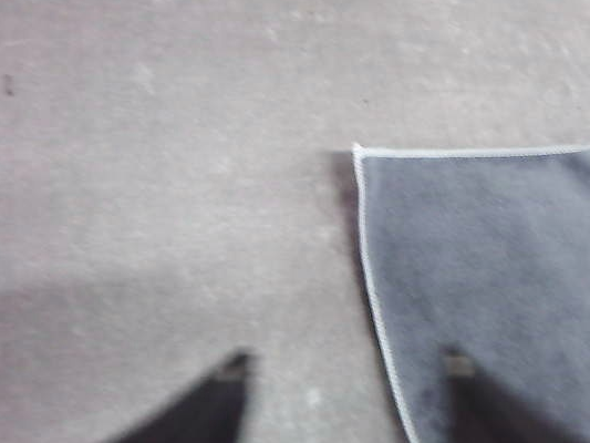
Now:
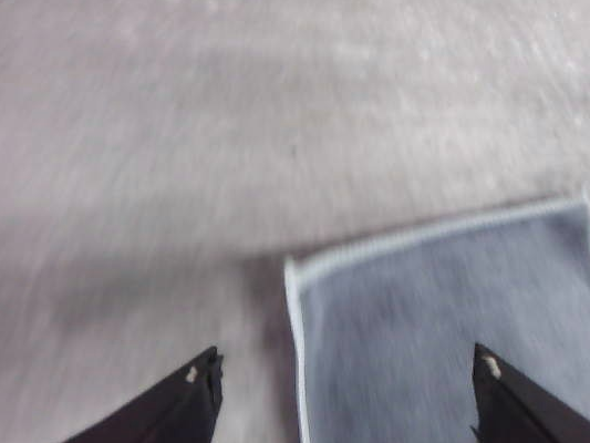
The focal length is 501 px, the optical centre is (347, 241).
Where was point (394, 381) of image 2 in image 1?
[427, 237]
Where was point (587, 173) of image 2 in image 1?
out of view
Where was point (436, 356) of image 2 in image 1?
[461, 230]
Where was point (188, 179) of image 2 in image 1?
[303, 109]
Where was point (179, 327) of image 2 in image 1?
[294, 181]
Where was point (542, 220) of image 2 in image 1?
[559, 160]
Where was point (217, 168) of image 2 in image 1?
[319, 105]
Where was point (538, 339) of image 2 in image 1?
[549, 238]
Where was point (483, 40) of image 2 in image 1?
[516, 43]
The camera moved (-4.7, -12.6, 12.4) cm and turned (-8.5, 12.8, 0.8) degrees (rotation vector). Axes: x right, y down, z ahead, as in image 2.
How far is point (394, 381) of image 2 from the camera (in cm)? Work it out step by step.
Same point in image 1: (427, 237)
Lens distortion: small
Corrected for the turn = (427, 237) rotated by (8.5, -12.8, -0.8) degrees = (314, 162)
Parallax in y = 162 - 381 = -219 px
Pixels from centre = 162 - 241 = -79 px
Depth = (focal length · move down - pixels from centre · move ahead) / parallax = (501 · (-12.6) - (-79) · 12.4) / (-219) = (-6312.6 - (-979.6)) / (-219) = -5333 / (-219) = 24.4 cm
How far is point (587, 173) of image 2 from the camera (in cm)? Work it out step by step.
Same point in image 1: out of view, so can't triangulate
Depth ≈ 39.3 cm
